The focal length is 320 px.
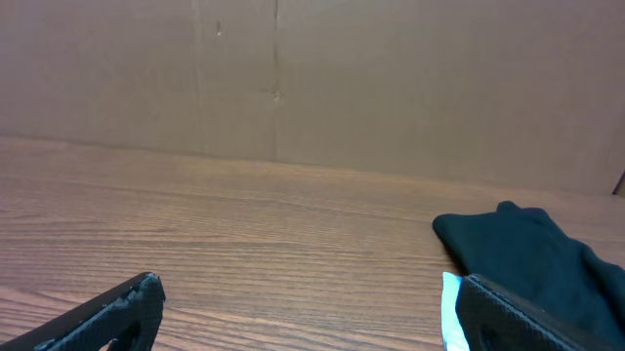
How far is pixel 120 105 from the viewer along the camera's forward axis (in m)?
0.623

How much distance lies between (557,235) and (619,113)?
12.73 inches

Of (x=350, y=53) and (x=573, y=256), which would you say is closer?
(x=573, y=256)

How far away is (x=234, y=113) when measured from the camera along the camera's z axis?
1.992 feet

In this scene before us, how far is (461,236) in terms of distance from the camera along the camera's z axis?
39.6cm

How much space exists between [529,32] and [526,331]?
1.932ft

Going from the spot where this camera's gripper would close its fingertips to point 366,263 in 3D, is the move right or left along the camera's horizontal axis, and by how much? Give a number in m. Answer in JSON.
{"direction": "right", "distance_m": 0.069}

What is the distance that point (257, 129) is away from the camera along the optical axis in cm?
61.6

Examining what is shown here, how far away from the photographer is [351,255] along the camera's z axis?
0.394 metres

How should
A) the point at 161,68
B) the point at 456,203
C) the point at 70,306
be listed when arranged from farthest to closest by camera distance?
the point at 161,68 → the point at 456,203 → the point at 70,306

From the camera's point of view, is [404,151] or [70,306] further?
[404,151]

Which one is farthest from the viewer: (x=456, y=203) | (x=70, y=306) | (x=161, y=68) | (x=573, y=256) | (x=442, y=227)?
(x=161, y=68)

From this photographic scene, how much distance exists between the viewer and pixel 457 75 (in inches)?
21.15

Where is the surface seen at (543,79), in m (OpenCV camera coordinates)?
(0.392, -0.159, 0.526)

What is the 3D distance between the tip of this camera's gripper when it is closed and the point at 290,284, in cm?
26.6

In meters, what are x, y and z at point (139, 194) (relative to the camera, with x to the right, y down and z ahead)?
(-0.266, 0.032, 0.493)

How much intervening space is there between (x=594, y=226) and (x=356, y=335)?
452 millimetres

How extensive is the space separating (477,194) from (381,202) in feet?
0.613

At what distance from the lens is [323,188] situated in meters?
0.552

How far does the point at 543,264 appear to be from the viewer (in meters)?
0.337

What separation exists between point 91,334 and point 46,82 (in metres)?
0.758

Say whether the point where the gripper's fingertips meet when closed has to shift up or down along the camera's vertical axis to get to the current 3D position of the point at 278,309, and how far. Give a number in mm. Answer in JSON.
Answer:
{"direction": "down", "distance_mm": 100}

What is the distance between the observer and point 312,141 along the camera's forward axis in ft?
2.022

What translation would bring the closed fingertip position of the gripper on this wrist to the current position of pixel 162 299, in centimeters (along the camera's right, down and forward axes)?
(-4.4, 0.3, 0.0)

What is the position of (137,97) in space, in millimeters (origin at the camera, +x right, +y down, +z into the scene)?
(-336, -149, 613)

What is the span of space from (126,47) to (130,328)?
24.86 inches

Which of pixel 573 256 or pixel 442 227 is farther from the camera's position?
pixel 442 227
